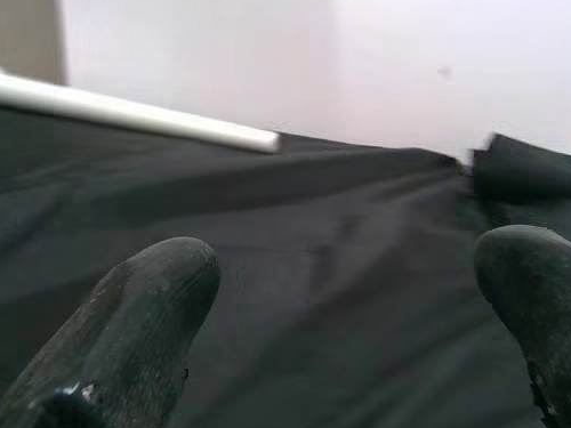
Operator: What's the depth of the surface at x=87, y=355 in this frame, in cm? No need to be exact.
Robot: ~6 cm.
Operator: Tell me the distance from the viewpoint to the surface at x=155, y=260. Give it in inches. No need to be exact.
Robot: ~3 in.
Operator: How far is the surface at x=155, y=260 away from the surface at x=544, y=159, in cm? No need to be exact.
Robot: ~49 cm.
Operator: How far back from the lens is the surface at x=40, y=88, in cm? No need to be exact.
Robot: ~60 cm.
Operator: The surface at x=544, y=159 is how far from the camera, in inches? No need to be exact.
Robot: ~19 in.
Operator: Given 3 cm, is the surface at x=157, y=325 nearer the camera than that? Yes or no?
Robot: No.
